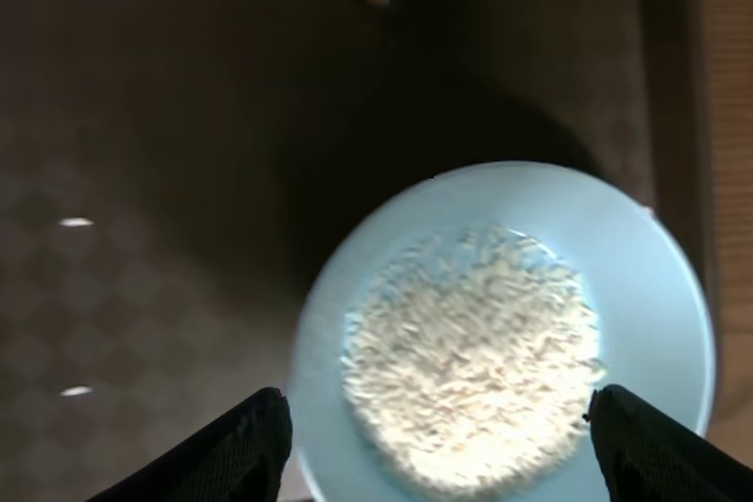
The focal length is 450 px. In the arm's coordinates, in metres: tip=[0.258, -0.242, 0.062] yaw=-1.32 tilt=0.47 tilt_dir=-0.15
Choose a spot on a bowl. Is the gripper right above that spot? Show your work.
Bowl: at (657, 321)
Where the gripper would land: (398, 345)
Gap right in the picture ≈ 0.078 m
Gap up in the picture ≈ 0.011 m
Picture right, in the arm's axes = (cos(yaw), sin(yaw)) = (cos(-1.32), sin(-1.32)) = (0.248, -0.969)
Picture up, in the arm's axes = (-sin(yaw), cos(yaw)) = (0.969, 0.248)
Move = gap right × picture right + gap up × picture up = 0.078 × (0.248, -0.969) + 0.011 × (0.969, 0.248) = (0.030, -0.073) m
Target = tip + move = (0.258, -0.242) + (0.030, -0.073) = (0.288, -0.315) m
Length of the move = √(0.030² + (-0.073)²) = 0.079 m
Lined up (within 0.02 m)? 0.079 ≥ 0.02, so no
